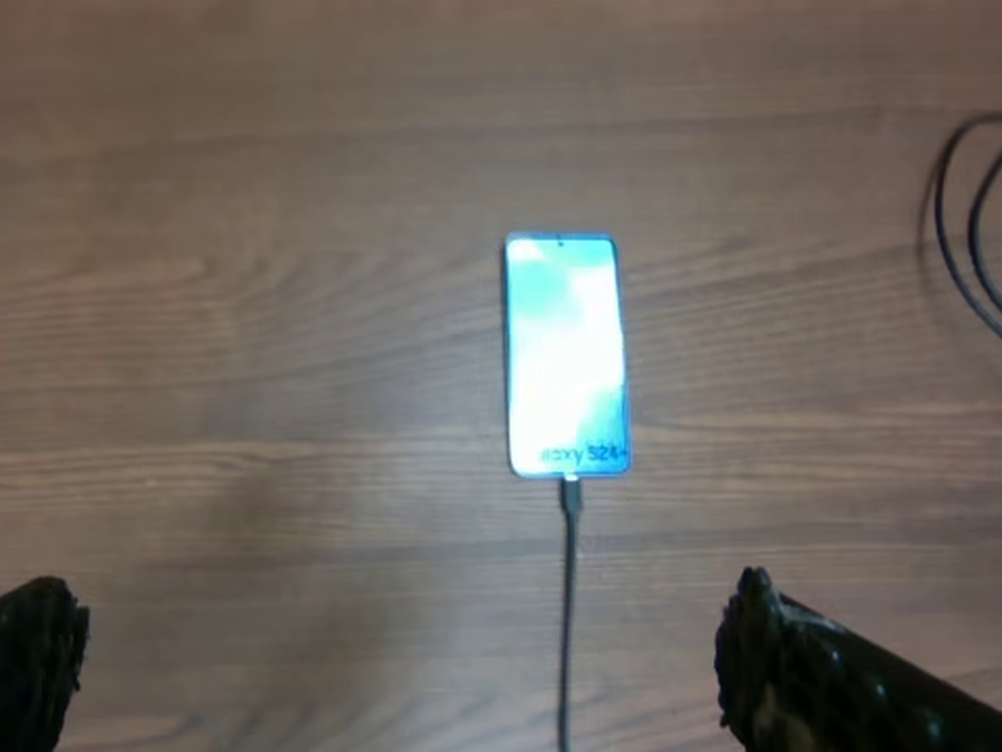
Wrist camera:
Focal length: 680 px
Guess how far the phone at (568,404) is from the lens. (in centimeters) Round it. 44
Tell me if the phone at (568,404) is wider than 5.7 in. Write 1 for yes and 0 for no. 0
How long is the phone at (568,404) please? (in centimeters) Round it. 16
